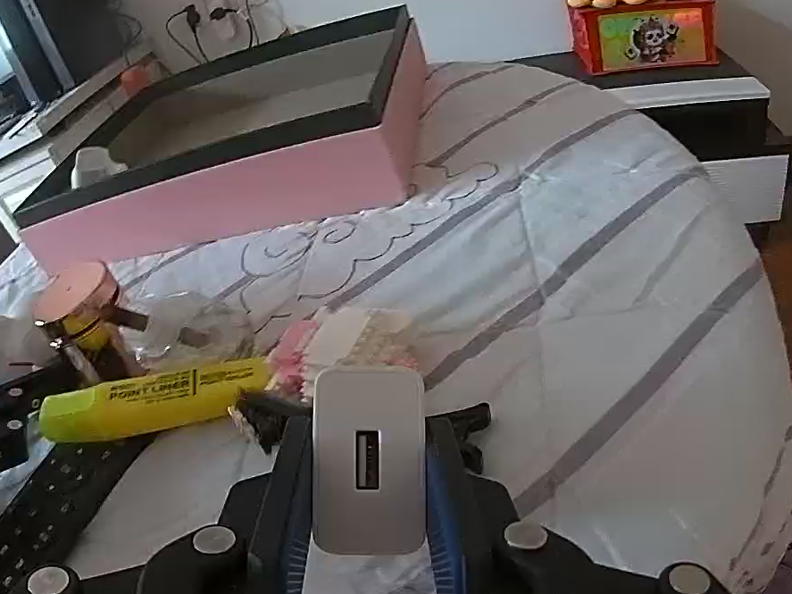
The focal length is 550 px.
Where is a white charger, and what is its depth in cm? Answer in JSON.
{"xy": [367, 437], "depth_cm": 11.2}
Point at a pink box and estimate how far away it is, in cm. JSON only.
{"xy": [303, 127], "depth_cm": 27.0}
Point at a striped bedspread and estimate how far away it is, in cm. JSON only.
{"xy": [580, 284], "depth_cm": 20.0}
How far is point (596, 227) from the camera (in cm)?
22.2
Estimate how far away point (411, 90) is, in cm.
34.9
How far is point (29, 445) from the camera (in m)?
0.23
